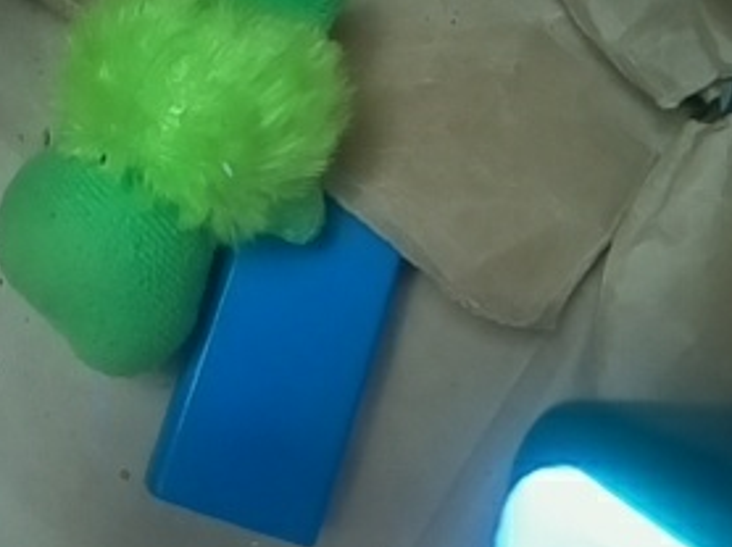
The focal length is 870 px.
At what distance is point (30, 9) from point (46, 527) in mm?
100

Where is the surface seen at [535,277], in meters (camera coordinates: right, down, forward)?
(0.031, 0.001, 0.171)

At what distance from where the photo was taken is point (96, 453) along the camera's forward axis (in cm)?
15.9

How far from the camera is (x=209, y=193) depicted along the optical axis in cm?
12.8

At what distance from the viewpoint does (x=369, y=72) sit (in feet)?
0.560

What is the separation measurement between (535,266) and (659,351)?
0.026m

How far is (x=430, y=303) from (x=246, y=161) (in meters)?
0.058

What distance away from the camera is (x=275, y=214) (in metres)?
0.138

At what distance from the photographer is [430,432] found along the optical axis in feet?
0.567

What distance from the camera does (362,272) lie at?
15.9 centimetres

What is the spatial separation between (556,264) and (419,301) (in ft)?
0.085

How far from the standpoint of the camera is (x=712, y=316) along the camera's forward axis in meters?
0.166

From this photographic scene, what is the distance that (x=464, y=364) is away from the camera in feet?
0.573

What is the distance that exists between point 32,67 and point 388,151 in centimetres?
7.1

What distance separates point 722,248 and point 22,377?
12.8 cm

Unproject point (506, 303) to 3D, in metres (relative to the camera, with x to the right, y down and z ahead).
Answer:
(0.025, 0.005, 0.167)

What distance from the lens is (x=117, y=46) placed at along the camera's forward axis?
0.125 m

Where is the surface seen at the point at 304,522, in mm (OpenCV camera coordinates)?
(-10, 43, 154)
